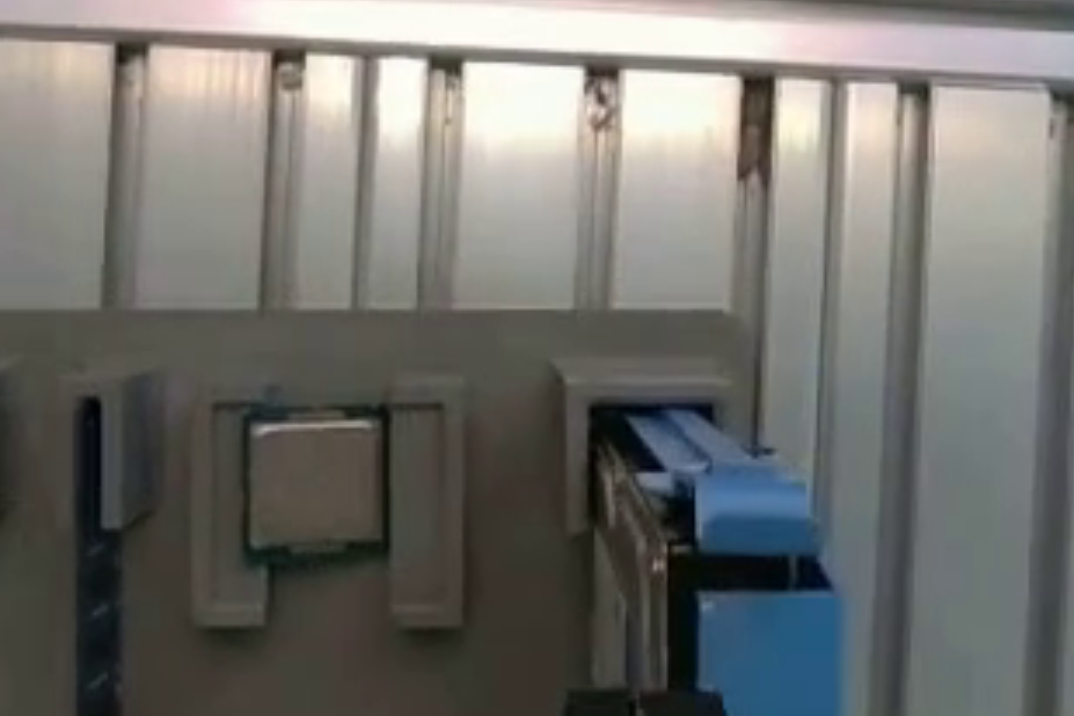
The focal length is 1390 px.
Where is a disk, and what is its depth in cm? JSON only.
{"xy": [703, 540], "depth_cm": 19.7}
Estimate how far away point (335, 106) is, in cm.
35.2
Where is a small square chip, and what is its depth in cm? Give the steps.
Location: (318, 484)
Edge pixels: (314, 415), (314, 554)
Apparent size = 554 - 415 = 139 px
Real size ≈ 3.4 cm
Depth = focal length · real size / apparent size = 1390 · 3.4 / 139 = 34.0 cm
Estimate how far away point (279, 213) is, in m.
0.35
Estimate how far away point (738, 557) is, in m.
0.20
